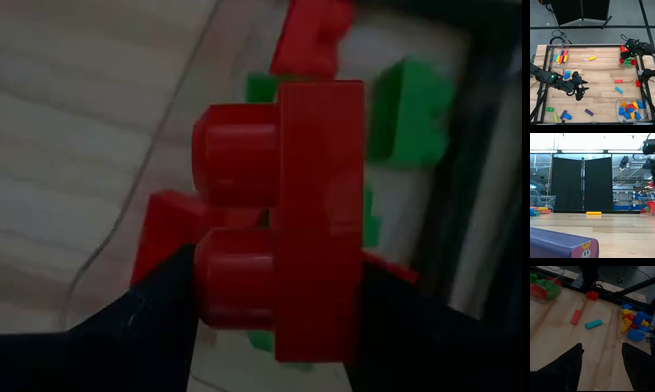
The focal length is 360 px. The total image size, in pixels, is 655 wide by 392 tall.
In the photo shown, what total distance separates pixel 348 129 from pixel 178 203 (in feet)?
0.42

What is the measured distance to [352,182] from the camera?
0.08 m

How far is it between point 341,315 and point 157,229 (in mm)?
129

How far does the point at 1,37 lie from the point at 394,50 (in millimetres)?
282

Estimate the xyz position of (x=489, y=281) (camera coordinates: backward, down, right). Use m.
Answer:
(-0.254, 0.057, 0.152)

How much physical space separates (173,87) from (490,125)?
0.22m

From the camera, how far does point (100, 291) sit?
0.24 m

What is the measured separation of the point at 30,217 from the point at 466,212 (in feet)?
0.97

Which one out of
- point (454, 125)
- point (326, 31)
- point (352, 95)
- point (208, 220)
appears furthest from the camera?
point (454, 125)

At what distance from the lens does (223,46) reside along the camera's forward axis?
10.09 inches

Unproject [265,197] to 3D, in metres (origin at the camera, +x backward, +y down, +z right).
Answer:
(-0.083, 0.001, 0.001)

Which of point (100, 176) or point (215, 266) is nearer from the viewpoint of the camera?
point (215, 266)

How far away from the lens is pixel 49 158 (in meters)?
0.24

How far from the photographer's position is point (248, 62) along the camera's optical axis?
25.7 cm

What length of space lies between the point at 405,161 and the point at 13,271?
27.3 centimetres

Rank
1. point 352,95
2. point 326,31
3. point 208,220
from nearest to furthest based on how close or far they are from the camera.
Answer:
point 352,95 → point 208,220 → point 326,31

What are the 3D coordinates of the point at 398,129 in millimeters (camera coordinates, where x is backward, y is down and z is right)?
(-234, -42, 85)

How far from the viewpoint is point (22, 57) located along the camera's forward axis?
244mm

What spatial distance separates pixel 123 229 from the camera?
0.25m

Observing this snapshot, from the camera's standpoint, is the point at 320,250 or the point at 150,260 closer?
the point at 320,250

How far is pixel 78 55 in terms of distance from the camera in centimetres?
24.7

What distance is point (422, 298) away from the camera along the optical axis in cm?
7.5

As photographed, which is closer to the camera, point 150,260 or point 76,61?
point 150,260
